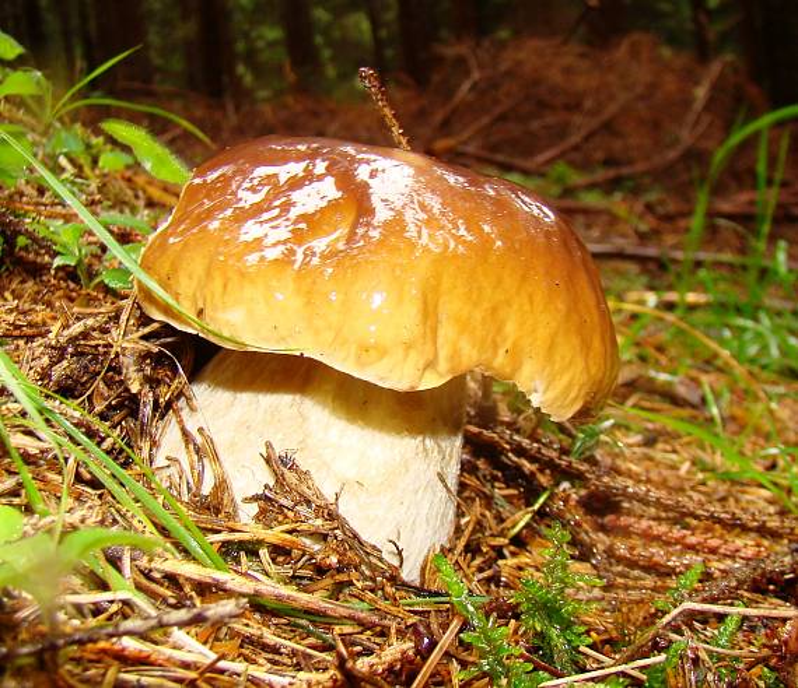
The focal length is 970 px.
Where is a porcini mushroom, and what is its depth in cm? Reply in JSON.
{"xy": [373, 322], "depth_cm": 22.2}
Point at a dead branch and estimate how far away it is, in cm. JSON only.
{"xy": [265, 590], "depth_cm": 21.6}
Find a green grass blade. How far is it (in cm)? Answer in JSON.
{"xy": [156, 487], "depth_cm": 23.0}
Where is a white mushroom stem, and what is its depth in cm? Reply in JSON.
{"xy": [333, 445], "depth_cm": 25.7}
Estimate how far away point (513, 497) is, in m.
0.311
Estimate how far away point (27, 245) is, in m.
0.284
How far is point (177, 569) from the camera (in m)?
0.216
